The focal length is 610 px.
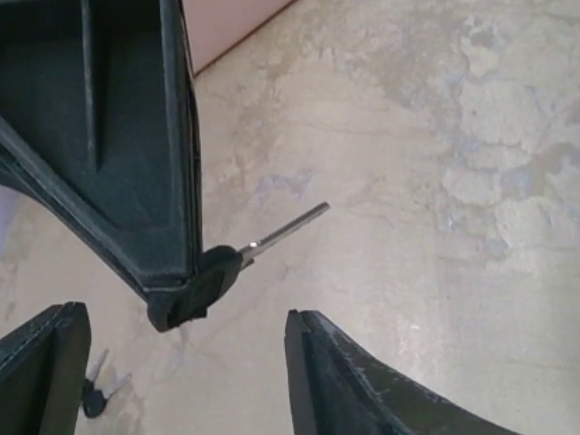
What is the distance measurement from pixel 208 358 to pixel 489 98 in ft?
0.892

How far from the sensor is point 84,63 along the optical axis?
152mm

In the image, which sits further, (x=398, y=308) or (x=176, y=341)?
(x=176, y=341)

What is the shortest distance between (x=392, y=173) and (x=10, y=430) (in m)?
0.376

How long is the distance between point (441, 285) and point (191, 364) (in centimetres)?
20.0

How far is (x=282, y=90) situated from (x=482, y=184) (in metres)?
0.222

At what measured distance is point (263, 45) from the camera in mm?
603

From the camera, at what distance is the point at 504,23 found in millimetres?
450

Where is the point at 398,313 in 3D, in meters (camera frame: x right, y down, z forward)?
(0.066, 0.060, 0.387)

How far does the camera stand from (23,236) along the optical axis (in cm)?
71.2

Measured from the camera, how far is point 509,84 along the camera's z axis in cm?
42.3

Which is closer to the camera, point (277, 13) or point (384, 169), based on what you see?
point (384, 169)

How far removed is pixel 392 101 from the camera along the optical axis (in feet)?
1.554

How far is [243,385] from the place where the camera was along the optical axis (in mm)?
425

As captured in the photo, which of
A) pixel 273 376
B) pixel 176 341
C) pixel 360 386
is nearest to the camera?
pixel 360 386

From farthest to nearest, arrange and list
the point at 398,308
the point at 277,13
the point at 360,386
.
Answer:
the point at 277,13 > the point at 398,308 > the point at 360,386

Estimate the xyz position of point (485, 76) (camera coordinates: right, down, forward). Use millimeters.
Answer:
(133, -97, 437)

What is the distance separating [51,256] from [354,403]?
62.9 cm

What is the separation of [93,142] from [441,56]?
37.0 cm

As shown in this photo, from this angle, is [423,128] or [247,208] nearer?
[423,128]

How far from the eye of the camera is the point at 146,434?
45.3cm

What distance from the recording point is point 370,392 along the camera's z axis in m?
0.094

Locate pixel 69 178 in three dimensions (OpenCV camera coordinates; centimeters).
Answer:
(-5.7, -1.0, 14.9)
